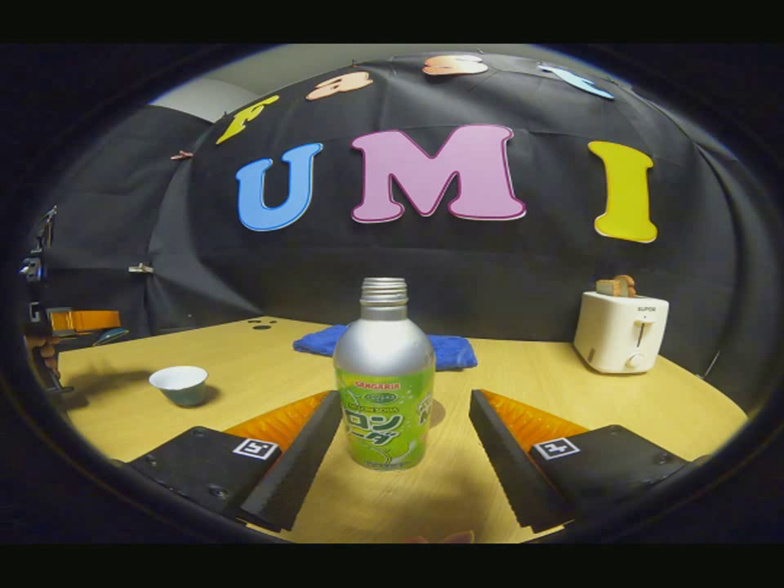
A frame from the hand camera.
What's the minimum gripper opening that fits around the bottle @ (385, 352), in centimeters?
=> 6.5 centimeters
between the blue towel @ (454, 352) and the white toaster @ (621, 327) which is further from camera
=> the blue towel
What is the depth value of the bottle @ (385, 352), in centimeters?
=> 15.4 centimeters
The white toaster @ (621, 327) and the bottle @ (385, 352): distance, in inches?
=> 14.6 inches
